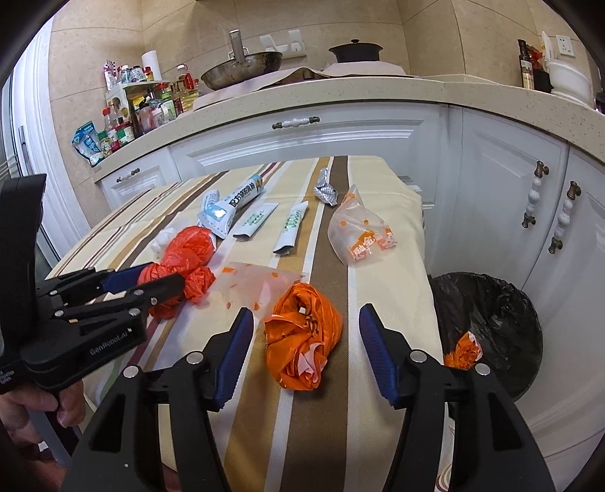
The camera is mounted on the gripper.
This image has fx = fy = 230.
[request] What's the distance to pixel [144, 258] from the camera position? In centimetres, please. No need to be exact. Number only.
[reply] 26
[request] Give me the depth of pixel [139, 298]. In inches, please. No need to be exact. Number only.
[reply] 5
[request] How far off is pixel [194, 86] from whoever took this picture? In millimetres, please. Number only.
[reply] 702
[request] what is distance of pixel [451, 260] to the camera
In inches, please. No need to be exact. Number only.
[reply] 25
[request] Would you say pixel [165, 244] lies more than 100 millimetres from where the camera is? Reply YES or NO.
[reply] YES
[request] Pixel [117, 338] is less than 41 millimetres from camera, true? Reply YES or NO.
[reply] NO
